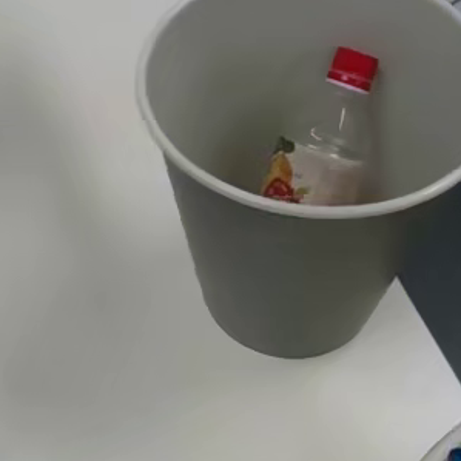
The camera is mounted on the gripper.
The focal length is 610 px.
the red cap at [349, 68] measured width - 31 millimetres
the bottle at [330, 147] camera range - 430 millimetres
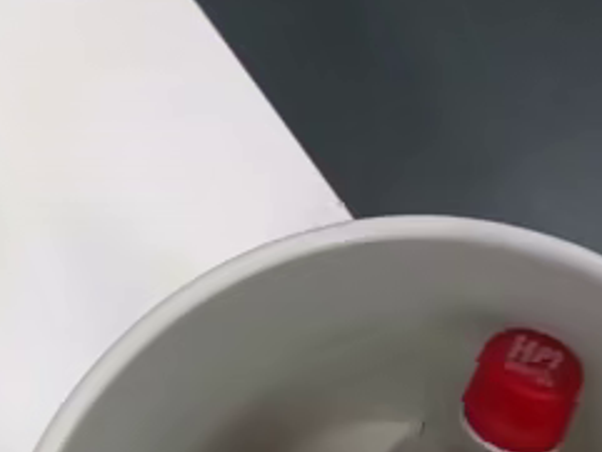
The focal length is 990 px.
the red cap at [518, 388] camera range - 273 millimetres
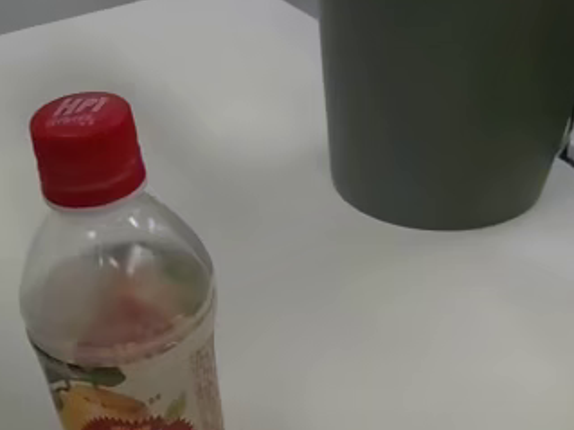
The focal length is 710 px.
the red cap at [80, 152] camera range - 193 millimetres
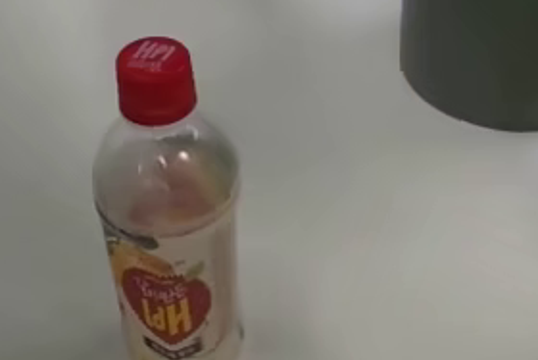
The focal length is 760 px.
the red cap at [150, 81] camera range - 287 millimetres
